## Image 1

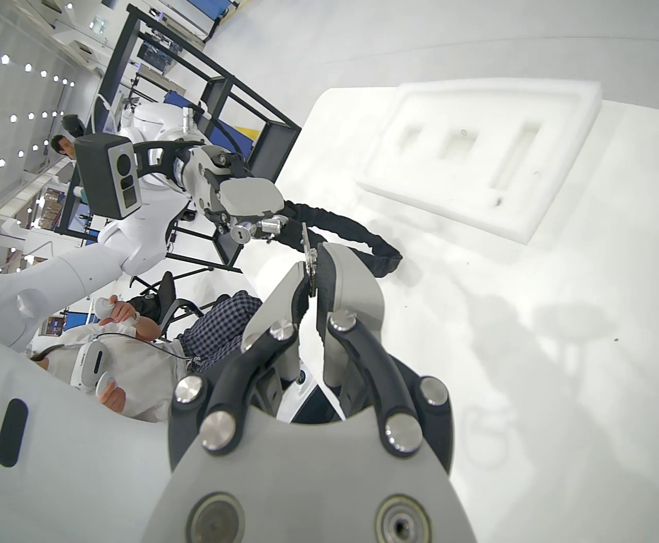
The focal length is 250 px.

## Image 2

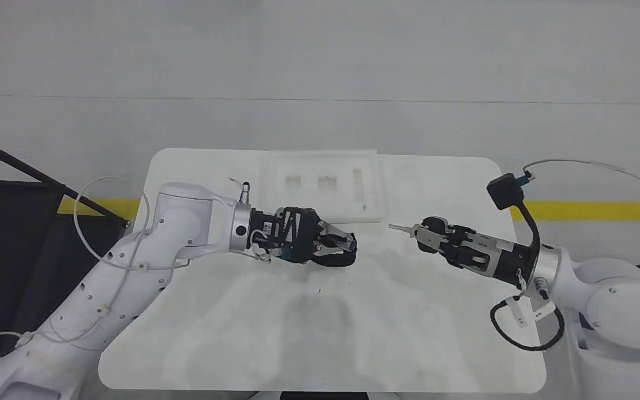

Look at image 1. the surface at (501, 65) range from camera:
0.93 m
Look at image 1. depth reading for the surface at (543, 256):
0.29 m
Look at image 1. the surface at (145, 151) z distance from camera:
0.26 m
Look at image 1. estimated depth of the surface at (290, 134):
1.14 m
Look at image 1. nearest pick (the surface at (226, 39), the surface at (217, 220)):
The surface at (217, 220)
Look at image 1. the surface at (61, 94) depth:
4.16 m
